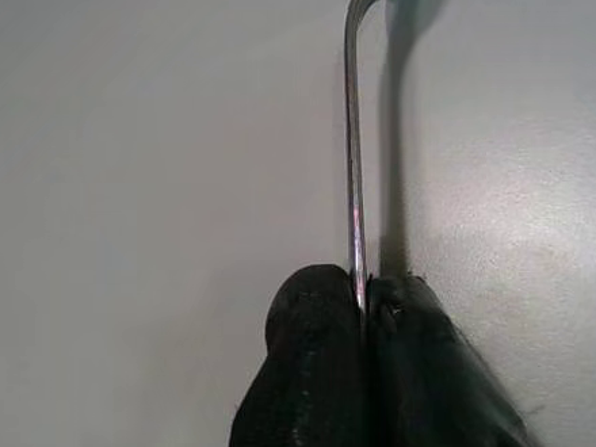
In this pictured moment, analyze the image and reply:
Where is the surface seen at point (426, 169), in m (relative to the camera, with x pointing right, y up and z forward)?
(0.026, 0.011, 0.112)

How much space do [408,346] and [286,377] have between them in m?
0.02

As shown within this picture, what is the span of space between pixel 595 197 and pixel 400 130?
0.04 meters

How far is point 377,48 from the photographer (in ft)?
0.42

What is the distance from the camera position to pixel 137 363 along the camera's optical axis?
0.465ft

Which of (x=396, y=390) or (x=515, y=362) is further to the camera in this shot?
(x=515, y=362)

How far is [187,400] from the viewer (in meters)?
0.13

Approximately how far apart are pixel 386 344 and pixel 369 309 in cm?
1.1

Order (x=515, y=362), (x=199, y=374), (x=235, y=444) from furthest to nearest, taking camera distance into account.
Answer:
(x=199, y=374), (x=515, y=362), (x=235, y=444)

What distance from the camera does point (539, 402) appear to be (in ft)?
0.28

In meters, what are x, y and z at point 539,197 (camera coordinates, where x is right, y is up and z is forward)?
(0.044, 0.005, 0.098)

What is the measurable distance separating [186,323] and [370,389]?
7.7 centimetres

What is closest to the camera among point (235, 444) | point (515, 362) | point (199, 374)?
point (235, 444)

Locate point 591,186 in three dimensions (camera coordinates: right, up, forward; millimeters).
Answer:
(51, 6, 94)

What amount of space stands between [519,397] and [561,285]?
0.066 feet

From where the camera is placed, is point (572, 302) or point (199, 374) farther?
point (199, 374)

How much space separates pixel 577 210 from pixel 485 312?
24mm

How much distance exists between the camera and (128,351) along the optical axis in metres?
0.15

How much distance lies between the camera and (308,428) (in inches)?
2.39

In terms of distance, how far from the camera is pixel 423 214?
110 millimetres

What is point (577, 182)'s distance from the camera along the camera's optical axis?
0.313ft

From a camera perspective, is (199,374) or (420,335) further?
(199,374)

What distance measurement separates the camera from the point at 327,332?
7.4 cm
